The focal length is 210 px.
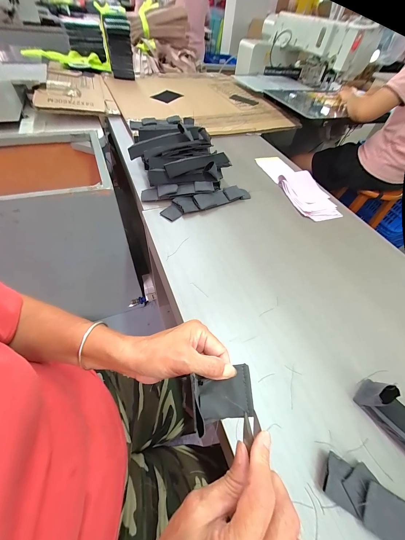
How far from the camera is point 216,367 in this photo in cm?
20.0

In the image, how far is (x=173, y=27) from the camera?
4.119 feet

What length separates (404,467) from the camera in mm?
282

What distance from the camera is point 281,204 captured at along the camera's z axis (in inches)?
24.16

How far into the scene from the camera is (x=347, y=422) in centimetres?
30.8

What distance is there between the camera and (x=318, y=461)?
28.1cm

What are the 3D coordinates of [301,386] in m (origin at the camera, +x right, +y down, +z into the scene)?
(0.157, 0.185, 0.331)

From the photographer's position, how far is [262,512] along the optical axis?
0.134 meters

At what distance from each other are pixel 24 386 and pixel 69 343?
0.183ft

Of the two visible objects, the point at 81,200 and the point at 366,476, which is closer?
the point at 366,476

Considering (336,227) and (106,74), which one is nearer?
(336,227)

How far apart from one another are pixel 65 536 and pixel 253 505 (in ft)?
0.594

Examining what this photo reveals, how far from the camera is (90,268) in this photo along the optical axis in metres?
0.778

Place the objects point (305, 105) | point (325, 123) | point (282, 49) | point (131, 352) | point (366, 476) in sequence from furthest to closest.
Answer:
point (305, 105) > point (282, 49) > point (325, 123) > point (366, 476) > point (131, 352)

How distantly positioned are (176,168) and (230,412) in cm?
55.6

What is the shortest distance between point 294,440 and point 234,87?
1527mm

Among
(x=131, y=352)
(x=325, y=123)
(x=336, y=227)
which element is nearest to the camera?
(x=131, y=352)

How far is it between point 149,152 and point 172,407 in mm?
653

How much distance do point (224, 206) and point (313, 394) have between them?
0.465 meters

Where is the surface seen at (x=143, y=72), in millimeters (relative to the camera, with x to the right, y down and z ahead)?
(-370, -1242, 1310)

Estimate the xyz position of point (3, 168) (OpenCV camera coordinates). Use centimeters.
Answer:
(-78.1, -39.9, 81.7)

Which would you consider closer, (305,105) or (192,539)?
(192,539)

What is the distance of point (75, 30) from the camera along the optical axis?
48.23 inches
